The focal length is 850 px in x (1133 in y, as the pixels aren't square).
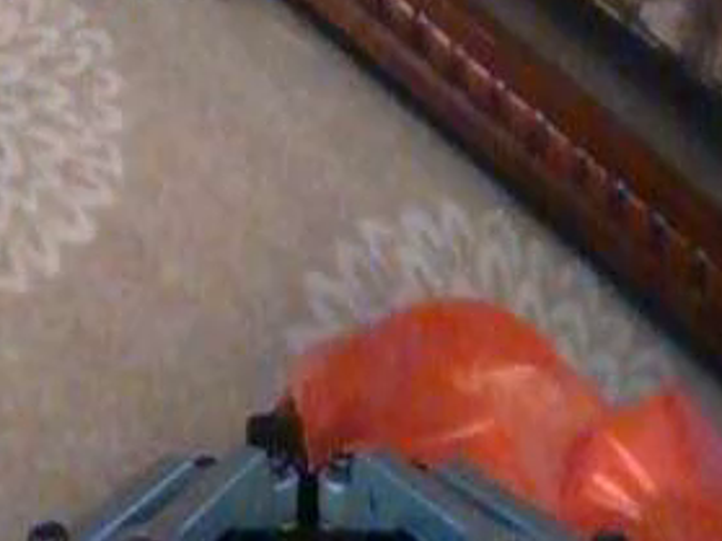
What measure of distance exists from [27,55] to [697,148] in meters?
0.570

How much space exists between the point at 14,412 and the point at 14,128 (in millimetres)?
196

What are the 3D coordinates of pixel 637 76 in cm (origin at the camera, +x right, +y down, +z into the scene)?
(22.0, -11.9, 70.1)

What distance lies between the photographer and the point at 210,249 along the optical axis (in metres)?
0.705

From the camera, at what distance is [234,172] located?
2.469ft

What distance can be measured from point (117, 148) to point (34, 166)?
74 mm

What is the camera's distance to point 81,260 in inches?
25.40

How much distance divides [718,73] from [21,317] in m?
0.504

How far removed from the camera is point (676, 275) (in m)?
0.772

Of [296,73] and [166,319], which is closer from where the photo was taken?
[166,319]

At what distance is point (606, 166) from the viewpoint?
74.8 centimetres

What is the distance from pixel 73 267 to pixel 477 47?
0.366 meters

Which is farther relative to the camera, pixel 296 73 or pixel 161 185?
pixel 296 73

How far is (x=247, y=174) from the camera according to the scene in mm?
757

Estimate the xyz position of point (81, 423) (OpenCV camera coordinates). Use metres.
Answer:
(-0.199, 0.081, 0.589)

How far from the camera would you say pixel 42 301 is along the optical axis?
0.616 meters

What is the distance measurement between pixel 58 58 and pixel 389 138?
0.326 meters

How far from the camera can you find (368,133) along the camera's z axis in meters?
0.843

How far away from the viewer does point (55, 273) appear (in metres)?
0.630

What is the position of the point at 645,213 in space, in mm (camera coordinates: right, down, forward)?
(240, -39, 755)
